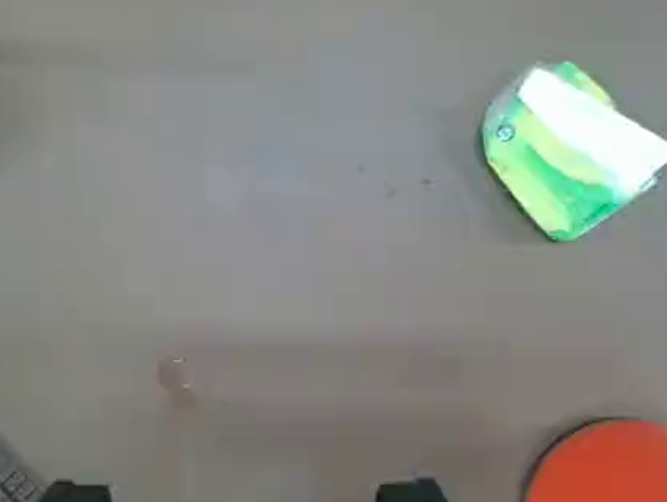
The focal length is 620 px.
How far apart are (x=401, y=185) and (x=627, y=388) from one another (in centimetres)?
29.5

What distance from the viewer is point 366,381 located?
0.59m

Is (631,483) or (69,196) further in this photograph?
(69,196)

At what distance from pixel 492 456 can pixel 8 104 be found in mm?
574

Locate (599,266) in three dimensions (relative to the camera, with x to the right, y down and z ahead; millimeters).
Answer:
(251, 16, 604)

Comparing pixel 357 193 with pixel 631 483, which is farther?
pixel 357 193

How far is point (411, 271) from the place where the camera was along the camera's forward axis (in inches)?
23.36

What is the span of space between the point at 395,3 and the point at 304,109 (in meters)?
0.12

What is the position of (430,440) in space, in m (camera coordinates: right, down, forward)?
(0.095, 0.187, 0.601)

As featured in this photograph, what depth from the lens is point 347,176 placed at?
587 millimetres

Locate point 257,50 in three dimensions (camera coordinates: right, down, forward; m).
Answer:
(-0.071, -0.183, 0.577)

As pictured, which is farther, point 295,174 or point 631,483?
point 295,174

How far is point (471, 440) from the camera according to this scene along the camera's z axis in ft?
1.98

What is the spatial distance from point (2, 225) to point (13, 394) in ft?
0.55

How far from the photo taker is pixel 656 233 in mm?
606

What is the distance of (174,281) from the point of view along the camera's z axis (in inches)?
22.84

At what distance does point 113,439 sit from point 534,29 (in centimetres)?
55.6

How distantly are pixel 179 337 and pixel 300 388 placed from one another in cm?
12.7

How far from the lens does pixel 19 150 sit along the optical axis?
22.32 inches

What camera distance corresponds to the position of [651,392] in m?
0.61

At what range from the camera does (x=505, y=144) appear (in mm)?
556
